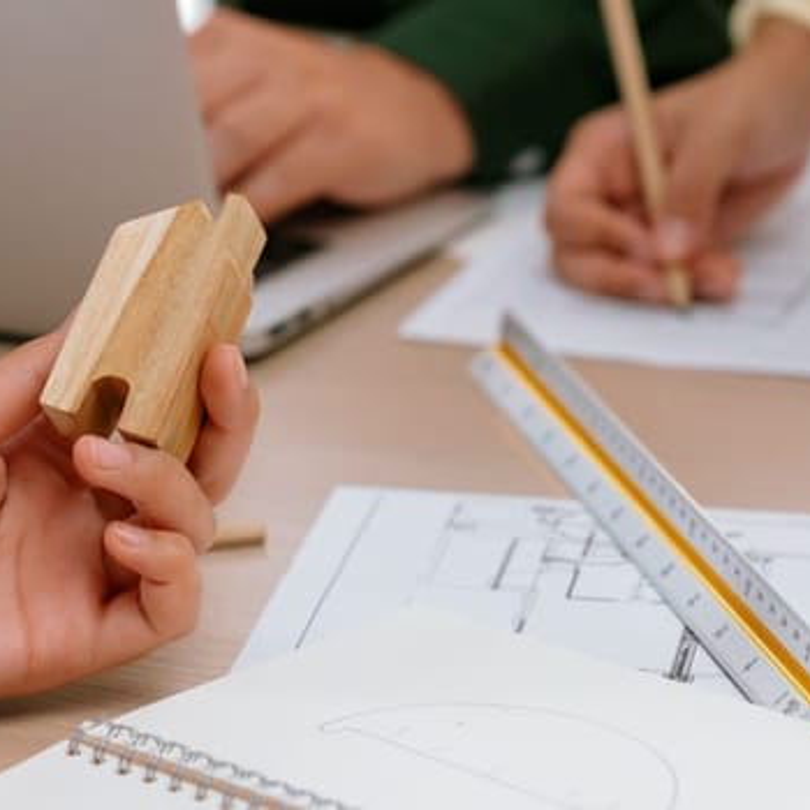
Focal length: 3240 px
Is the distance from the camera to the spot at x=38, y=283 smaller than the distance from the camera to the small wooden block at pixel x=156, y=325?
Nope.
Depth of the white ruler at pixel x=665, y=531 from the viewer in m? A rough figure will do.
Roughly 0.96 meters from the viewpoint.
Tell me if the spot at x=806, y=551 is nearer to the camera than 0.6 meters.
Nope.
